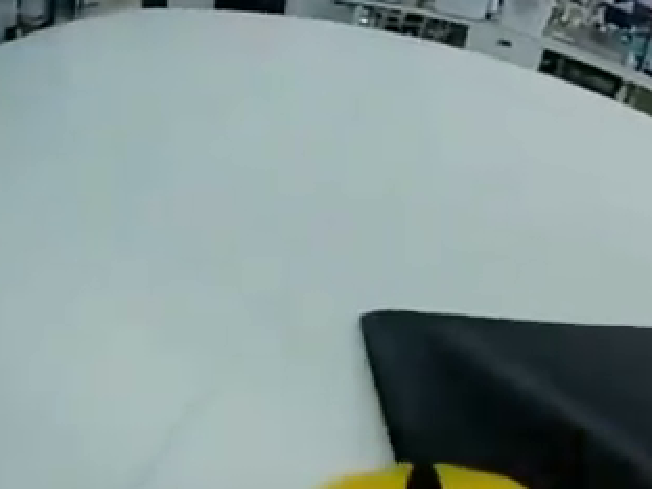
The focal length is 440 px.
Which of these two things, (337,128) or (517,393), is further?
(337,128)

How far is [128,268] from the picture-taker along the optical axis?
19.3cm

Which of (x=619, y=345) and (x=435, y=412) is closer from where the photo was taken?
(x=435, y=412)

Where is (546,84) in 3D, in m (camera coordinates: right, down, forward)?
(0.406, -0.319, 0.730)

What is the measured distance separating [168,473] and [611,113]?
822mm

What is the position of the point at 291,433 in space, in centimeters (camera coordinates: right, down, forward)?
(-1.3, 6.0, 13.2)

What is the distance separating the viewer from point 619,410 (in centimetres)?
13.7

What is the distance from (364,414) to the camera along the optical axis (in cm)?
13.9

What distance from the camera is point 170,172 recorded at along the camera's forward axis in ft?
0.894

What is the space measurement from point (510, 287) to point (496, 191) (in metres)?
0.112

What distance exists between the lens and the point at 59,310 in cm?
16.7

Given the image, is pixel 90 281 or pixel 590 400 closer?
pixel 590 400

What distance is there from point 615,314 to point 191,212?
0.233 metres

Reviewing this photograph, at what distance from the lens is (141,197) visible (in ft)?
0.805

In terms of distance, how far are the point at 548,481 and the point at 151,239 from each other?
20.4 cm

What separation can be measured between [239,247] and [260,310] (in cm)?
4.5

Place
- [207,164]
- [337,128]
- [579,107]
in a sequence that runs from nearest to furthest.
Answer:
[207,164], [337,128], [579,107]

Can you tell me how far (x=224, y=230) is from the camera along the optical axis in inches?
8.76

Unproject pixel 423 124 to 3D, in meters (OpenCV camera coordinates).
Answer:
(0.087, -0.114, 0.395)

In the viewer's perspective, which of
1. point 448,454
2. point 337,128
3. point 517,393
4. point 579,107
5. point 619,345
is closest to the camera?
point 448,454

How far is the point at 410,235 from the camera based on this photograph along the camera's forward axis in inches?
9.16

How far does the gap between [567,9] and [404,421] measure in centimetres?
639.2

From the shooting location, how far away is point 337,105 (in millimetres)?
415
